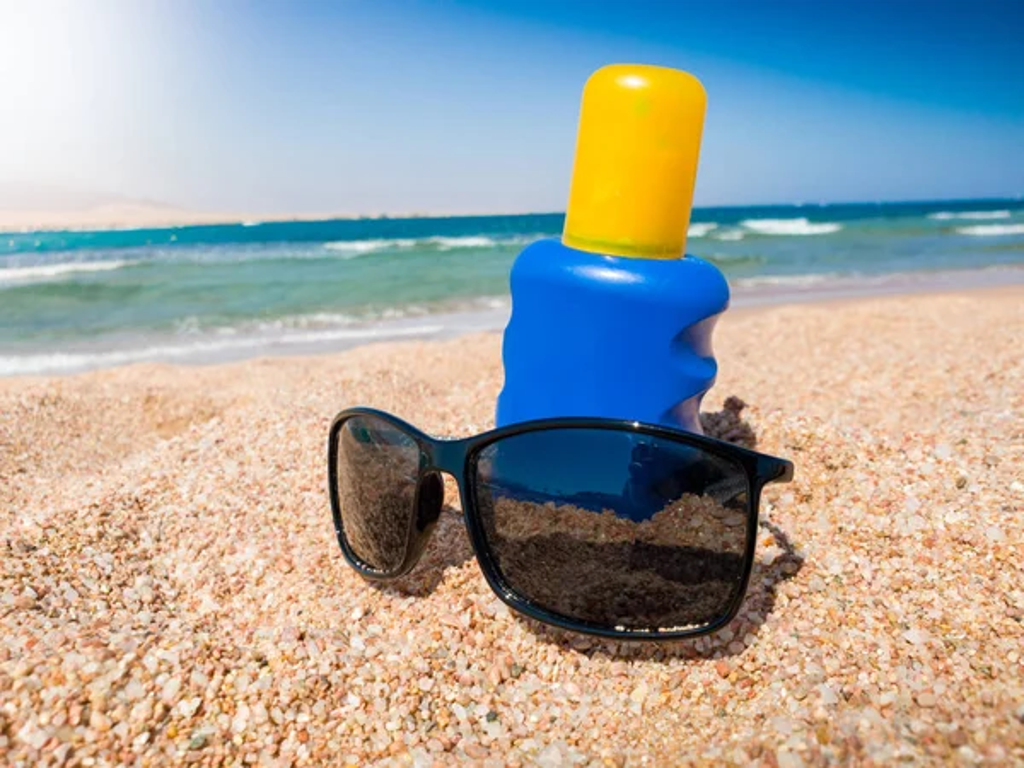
Operator: Before I pick it up, is the plastic bottle at (620, 267) wider than 3cm? Reply YES or NO.
Robot: YES
Operator: the yellow bottle cap at (635, 162) how wide
Round it. Tell me briefly.
Robot: Roughly 4cm.
Operator: Estimate the actual length of the yellow bottle cap at (635, 162). Round it. Tell me briefly.
Robot: Approximately 6cm.
